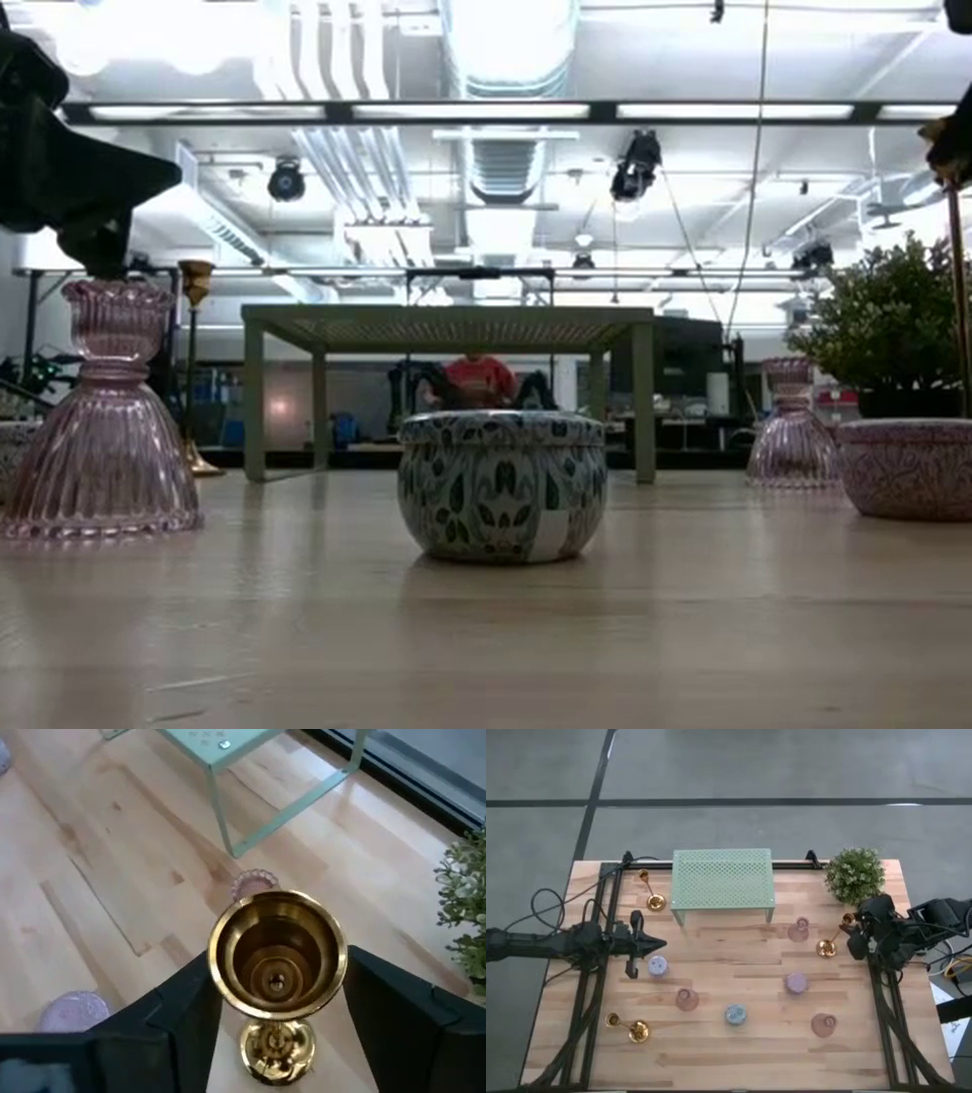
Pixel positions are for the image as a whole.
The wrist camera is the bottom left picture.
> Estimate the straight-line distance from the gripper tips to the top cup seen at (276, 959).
6mm
